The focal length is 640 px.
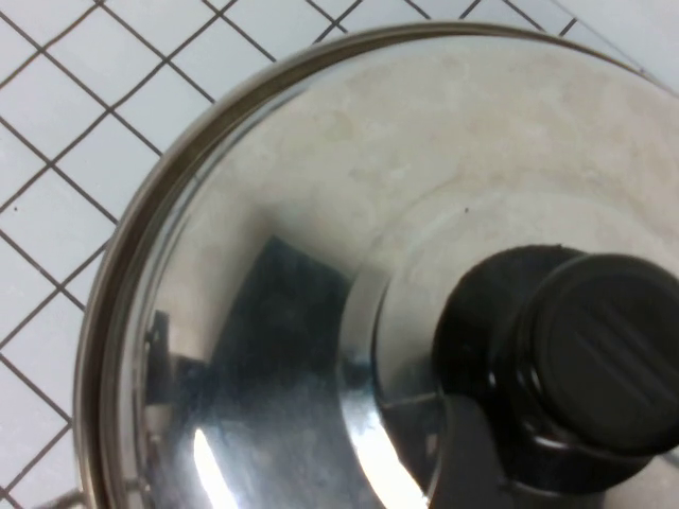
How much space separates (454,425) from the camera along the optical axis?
100 mm

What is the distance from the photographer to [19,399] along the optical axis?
0.290 meters

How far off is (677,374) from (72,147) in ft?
0.961

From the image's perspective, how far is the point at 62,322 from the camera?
0.300 meters

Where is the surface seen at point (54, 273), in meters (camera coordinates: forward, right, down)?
(0.305, -0.133, 0.002)

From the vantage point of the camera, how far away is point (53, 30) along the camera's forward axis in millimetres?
335

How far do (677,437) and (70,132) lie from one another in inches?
11.88

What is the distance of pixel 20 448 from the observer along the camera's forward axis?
0.286 m

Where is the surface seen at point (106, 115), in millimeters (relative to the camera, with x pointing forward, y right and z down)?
(327, -116, -77)

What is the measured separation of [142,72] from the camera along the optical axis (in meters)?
0.334

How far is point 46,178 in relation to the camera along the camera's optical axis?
316 mm

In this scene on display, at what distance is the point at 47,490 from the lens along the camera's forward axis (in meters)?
0.282

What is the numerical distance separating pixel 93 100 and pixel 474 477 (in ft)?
0.993

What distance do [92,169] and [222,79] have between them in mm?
80

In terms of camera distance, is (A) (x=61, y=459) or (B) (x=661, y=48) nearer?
(A) (x=61, y=459)

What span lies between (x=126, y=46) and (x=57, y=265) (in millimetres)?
120

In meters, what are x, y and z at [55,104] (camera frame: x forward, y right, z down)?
(0.326, -0.141, -0.082)

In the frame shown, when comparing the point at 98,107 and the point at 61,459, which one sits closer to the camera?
the point at 61,459

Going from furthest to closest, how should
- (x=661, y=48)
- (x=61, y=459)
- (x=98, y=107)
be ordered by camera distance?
1. (x=661, y=48)
2. (x=98, y=107)
3. (x=61, y=459)

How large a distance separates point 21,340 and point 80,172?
0.085 meters

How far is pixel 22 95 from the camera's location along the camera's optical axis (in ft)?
1.066

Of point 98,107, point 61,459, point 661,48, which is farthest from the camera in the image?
point 661,48
